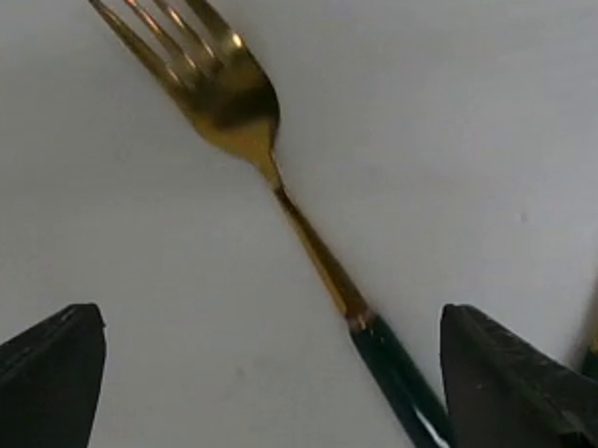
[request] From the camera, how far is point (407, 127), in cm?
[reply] 19.3cm
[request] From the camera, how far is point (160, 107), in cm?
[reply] 19.9cm
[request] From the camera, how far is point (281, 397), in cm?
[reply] 22.6cm
